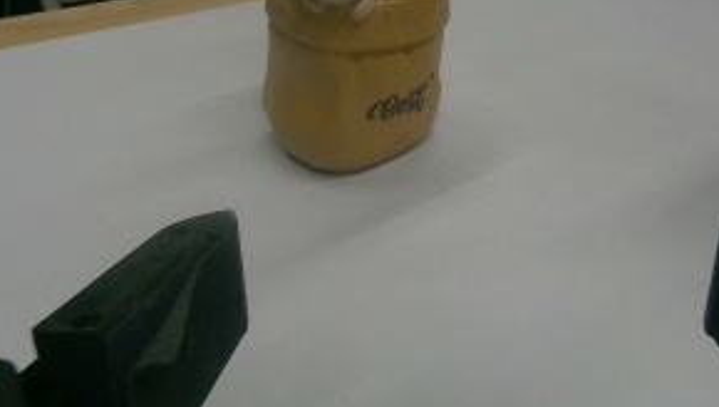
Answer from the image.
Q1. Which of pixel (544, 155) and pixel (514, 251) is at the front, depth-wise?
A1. pixel (514, 251)

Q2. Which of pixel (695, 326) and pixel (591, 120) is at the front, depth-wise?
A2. pixel (695, 326)

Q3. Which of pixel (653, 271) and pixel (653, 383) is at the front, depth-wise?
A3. pixel (653, 383)

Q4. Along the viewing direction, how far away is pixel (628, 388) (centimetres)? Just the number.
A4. 16.7

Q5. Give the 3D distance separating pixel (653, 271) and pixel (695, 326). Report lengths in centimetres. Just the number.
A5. 2.8

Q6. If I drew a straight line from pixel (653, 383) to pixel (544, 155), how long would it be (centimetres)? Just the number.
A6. 12.9

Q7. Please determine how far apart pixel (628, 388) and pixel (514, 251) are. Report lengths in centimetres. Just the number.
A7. 6.8

